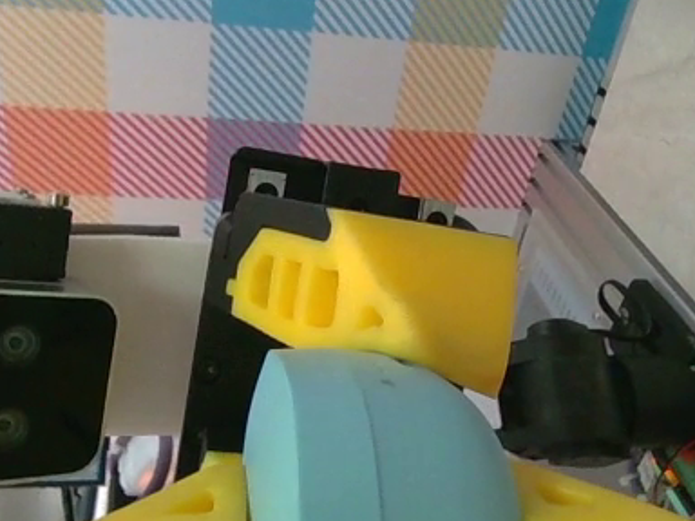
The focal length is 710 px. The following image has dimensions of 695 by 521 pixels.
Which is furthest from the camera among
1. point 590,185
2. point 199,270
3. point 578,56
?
point 578,56

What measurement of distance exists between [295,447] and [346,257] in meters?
0.05

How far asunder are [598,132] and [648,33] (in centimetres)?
10.0

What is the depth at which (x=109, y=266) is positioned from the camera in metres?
0.17

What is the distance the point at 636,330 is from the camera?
1.738 ft

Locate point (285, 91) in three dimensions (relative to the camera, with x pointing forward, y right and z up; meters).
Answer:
(0.643, -0.056, 0.154)

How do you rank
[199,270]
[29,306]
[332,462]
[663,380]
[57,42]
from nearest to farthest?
[332,462] → [29,306] → [199,270] → [663,380] → [57,42]

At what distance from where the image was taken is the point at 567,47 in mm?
665

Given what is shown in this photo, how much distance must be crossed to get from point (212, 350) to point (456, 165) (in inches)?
22.81

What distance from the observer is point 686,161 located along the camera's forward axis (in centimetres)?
50.3

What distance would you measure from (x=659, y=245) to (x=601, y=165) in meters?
0.11

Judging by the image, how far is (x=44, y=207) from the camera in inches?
6.26

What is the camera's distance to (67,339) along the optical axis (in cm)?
15.4

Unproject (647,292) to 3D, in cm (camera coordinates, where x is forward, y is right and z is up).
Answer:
(53.6, 22.8, -2.4)

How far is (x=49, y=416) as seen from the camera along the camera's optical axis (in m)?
0.15

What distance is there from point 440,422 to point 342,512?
1.6cm

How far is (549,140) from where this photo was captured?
72.0 centimetres

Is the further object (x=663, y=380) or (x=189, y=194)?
(x=189, y=194)

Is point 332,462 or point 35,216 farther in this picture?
point 35,216

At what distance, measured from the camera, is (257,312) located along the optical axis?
13.8 centimetres

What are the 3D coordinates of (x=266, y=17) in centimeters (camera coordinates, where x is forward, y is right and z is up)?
(60.2, -6.9, 20.9)

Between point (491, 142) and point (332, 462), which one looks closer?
point (332, 462)

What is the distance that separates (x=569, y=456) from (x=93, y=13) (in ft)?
1.62
